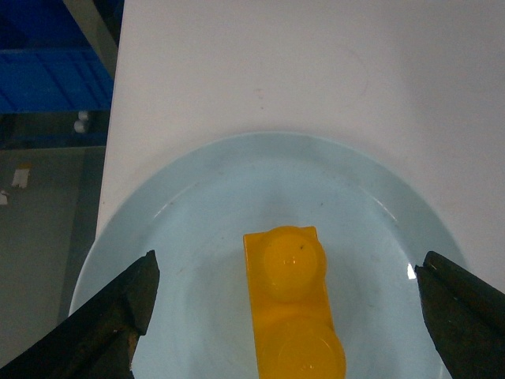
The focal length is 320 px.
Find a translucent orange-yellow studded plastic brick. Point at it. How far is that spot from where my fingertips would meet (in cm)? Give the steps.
Where the fingertips would meet: pixel (285, 270), depth ≈ 10.0 cm
Translucent orange-yellow studded plastic brick: pixel (293, 308), depth ≈ 11.0 cm
Forward = object depth - fingertip depth = 11.0 - 10.0 = 1.0 cm
Right of the fingertips ≈ 0.4 cm
Down from the fingertips ≈ 1.5 cm
Distance = √(forward² + right² + down²) = √(1.0² + 0.4² + 1.5²) = 1.8 cm
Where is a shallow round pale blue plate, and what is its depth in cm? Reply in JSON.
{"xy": [189, 229], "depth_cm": 16.6}
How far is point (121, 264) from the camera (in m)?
0.155
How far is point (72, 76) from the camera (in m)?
0.659
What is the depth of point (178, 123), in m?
0.192
